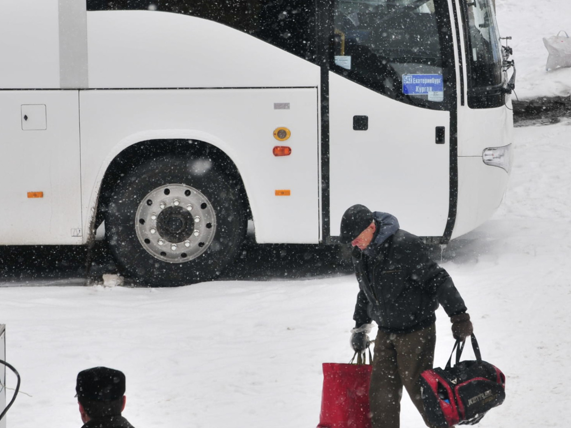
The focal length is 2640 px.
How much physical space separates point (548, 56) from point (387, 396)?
2434cm

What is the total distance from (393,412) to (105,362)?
385 cm

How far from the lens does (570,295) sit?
20.0m

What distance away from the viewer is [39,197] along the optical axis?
67.0 ft

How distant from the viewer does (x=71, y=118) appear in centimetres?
2009

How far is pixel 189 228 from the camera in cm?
2089

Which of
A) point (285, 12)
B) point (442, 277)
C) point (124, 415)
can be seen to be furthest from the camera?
point (285, 12)

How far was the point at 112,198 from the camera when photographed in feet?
67.7

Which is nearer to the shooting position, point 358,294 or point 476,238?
point 358,294

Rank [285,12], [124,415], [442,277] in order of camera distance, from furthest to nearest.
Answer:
[285,12] → [124,415] → [442,277]

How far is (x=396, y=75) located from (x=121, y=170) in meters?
2.35

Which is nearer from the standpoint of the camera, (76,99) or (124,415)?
(124,415)

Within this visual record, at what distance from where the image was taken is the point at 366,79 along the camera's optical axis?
2023 centimetres

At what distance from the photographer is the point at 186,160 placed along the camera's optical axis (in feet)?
67.5

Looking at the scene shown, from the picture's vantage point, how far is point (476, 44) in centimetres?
2032

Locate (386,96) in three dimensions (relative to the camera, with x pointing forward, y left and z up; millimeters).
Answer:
(20254, -773, 902)

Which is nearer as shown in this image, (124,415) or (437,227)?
(124,415)

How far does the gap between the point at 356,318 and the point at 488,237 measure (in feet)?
29.4

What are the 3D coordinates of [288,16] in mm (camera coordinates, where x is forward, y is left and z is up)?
(19996, -26, 1498)

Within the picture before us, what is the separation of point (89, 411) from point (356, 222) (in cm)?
484

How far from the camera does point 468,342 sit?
733 inches

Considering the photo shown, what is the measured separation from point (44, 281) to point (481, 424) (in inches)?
265

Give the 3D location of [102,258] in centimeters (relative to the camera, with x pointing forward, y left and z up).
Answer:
(2294, 158, -38)
